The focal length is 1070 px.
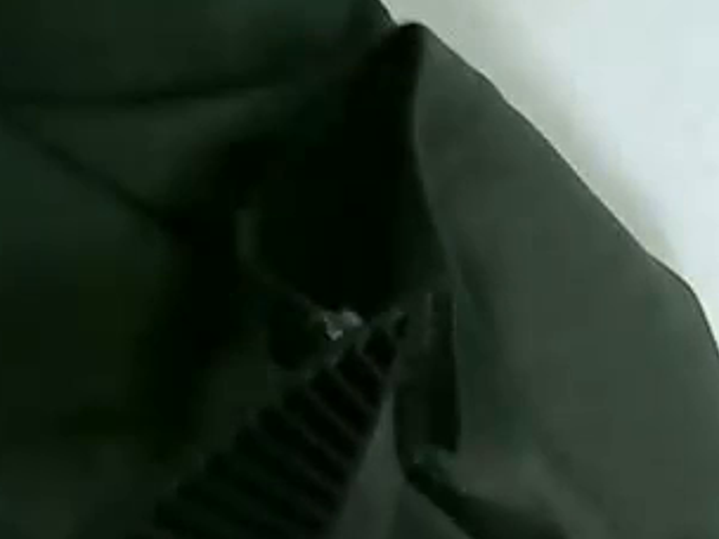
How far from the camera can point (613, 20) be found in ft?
0.642

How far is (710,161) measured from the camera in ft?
0.657

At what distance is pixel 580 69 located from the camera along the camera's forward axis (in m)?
0.197

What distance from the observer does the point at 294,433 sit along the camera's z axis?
0.109m

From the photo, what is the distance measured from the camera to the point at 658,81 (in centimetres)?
19.8

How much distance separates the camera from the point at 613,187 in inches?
7.91

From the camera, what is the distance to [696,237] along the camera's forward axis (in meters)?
0.203

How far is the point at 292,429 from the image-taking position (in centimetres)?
11.0
